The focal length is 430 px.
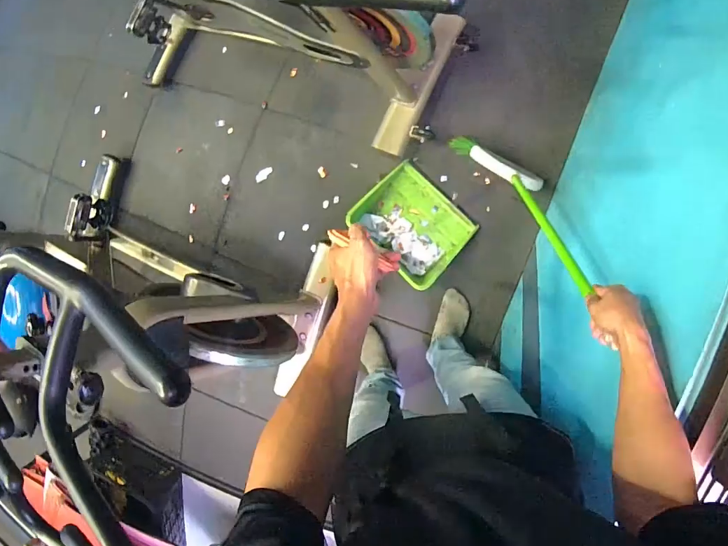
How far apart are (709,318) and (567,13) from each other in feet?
4.046

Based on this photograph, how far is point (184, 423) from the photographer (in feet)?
5.060

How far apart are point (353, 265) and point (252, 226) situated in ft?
3.202

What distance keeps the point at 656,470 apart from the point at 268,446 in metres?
0.373

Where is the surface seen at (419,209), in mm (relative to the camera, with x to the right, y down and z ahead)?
(165, -193, 1302)

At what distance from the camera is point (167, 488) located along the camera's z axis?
1.389 metres

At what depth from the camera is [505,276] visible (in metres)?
1.315

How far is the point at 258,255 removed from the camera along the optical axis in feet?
4.594

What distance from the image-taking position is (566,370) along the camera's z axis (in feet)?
2.463

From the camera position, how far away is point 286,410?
400mm

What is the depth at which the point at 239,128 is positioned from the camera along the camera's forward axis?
54.54 inches

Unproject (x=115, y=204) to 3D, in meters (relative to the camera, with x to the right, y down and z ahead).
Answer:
(-1.017, -0.273, 1.504)

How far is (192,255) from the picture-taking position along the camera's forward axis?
1.462 metres

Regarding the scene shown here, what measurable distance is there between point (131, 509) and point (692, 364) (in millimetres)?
1642

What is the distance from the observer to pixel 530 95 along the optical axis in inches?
47.34

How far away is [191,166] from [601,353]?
54.46 inches

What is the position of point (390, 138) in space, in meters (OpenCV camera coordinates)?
(0.062, -0.383, 1.199)
